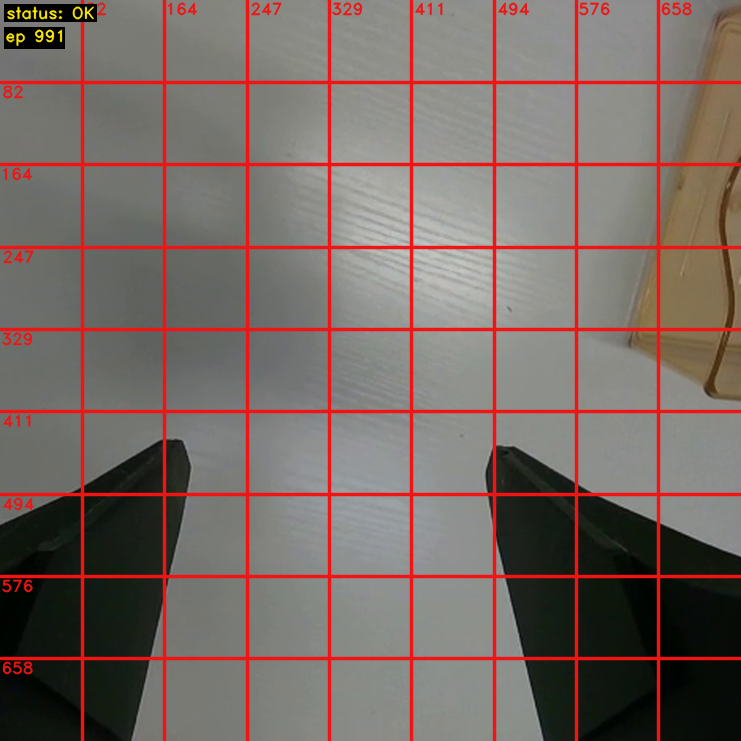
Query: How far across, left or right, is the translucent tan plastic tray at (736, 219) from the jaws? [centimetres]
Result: 19.2 right
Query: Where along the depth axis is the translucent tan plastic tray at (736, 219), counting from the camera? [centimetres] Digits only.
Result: 29.4
